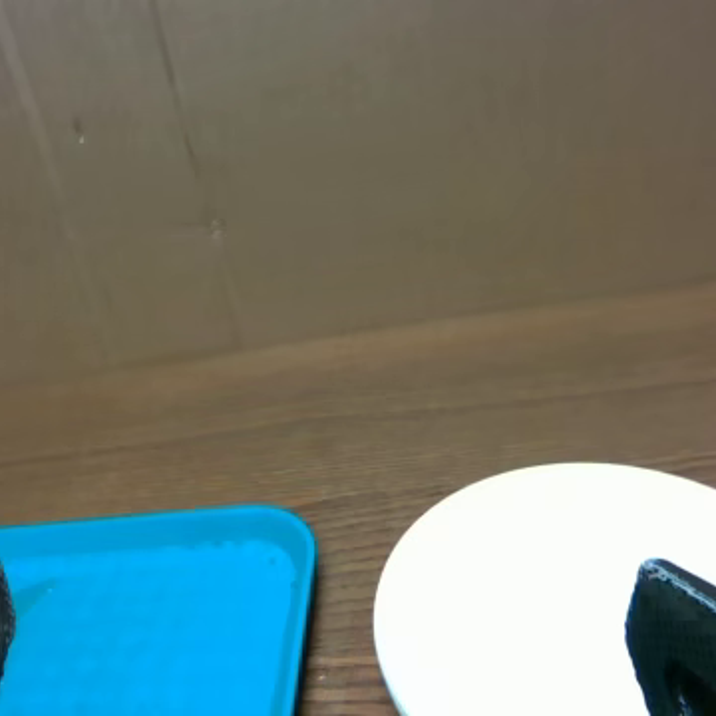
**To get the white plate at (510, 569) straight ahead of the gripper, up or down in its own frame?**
down

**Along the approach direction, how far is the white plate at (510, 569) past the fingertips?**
approx. 177 mm

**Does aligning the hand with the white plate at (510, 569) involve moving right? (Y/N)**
Y

